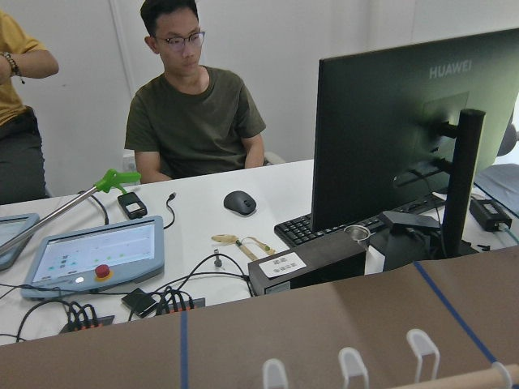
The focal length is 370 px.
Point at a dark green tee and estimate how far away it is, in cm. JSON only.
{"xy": [197, 131], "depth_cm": 139.6}
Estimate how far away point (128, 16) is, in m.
2.050
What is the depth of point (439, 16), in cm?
171.6
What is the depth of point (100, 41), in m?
2.076
